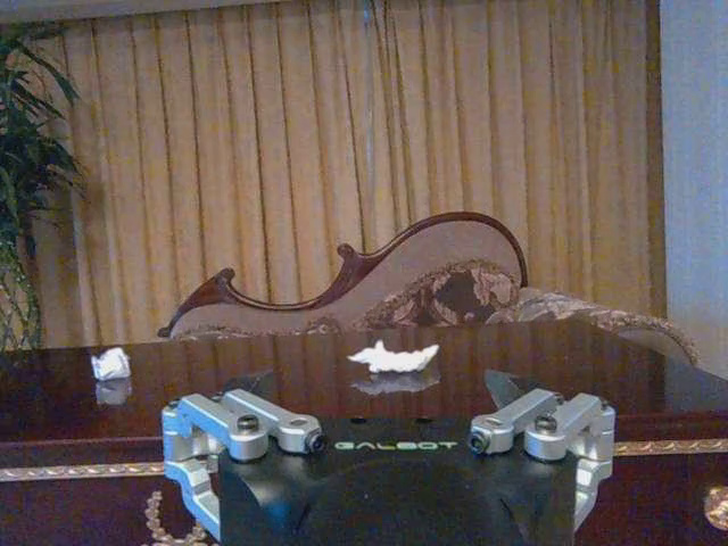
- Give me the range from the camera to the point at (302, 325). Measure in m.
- 1.88 m
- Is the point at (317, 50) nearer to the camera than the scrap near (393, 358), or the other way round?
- the scrap near (393, 358)
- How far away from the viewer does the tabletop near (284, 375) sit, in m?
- 0.60 m
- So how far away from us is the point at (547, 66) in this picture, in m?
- 2.46 m
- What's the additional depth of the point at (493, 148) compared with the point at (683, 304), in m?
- 0.50 m
